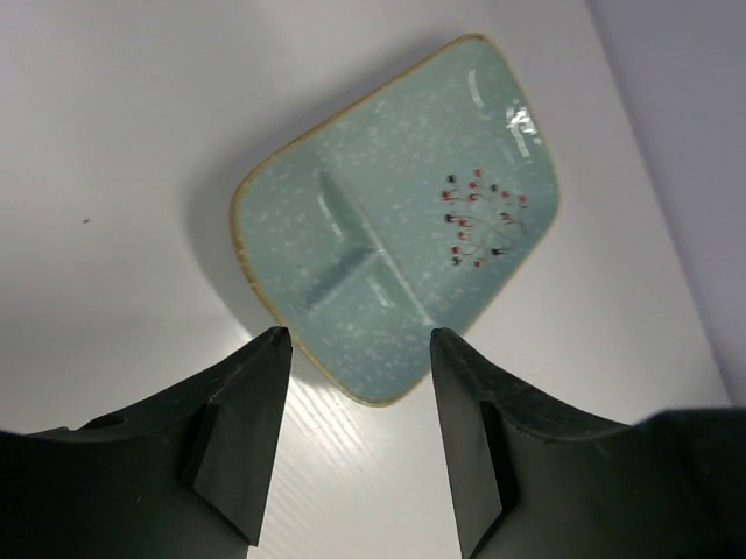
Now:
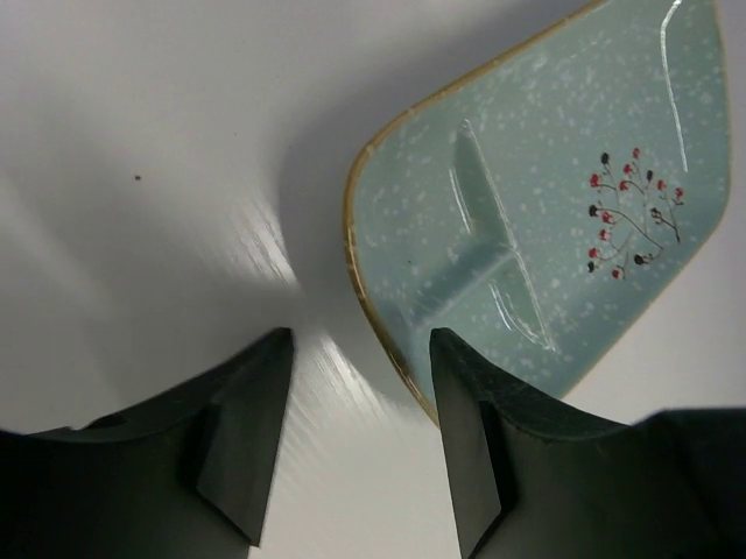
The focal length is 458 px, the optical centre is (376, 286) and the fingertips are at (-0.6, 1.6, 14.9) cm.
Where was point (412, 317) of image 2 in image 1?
[304, 305]
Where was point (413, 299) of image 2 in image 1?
[304, 293]
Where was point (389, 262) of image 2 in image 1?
[280, 266]
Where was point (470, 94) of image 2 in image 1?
[319, 142]
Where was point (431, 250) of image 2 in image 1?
[316, 257]
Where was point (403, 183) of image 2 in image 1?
[283, 208]
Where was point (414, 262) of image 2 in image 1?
[303, 266]
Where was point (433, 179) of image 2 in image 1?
[307, 205]
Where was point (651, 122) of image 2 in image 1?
[485, 150]
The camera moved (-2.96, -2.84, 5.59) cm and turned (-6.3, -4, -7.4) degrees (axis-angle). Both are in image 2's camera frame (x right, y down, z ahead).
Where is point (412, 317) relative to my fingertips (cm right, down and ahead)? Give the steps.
Same point in image 1: (304, 305)
Lens distortion: small
Without the rotation = (304, 305) rotated by (6.3, 4, 7.4) degrees = (338, 247)
Parallax in x = 338 - 412 = -74 px
Pixels from centre = 338 - 376 = -38 px
Depth = (focal length * move right - pixels from centre * move ahead) / parallax = (458 * (-2.96) - (-38) * 5.59) / (-74) = (-1355.68 - (-212.42)) / (-74) = -1143.26 / (-74) = 15.4 cm
Right of the camera = (x - centre x) * depth / focal length = (412 - 376) * 15.4 / 458 = 1.2 cm
Down from the camera = (y - centre y) * depth / focal length = (317 - 286) * 15.4 / 458 = 1.0 cm
Offset = (right, down, depth) - fingertips = (1.2, 1.0, 15.4) - (-0.6, 1.6, 14.9) = (1.8, -0.6, 0.5) cm
Between the fingers? maybe
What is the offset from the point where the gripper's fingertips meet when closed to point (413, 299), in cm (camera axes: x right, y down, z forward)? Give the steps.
Same point in image 1: (304, 293)
Lens distortion: small
Without the rotation = (304, 293) rotated by (6.3, 4, 7.4) degrees = (339, 236)
Parallax in x = 339 - 413 = -74 px
Pixels from centre = 339 - 376 = -37 px
Depth = (focal length * move right - pixels from centre * move ahead) / parallax = (458 * (-2.96) - (-37) * 5.59) / (-74) = (-1355.68 - (-206.83)) / (-74) = -1148.85 / (-74) = 15.5 cm
Right of the camera = (x - centre x) * depth / focal length = (413 - 376) * 15.5 / 458 = 1.3 cm
Down from the camera = (y - centre y) * depth / focal length = (299 - 286) * 15.5 / 458 = 0.4 cm
Offset = (right, down, depth) - fingertips = (1.3, 0.4, 15.5) - (-0.6, 1.6, 14.9) = (1.9, -1.2, 0.6) cm
Between the fingers? maybe
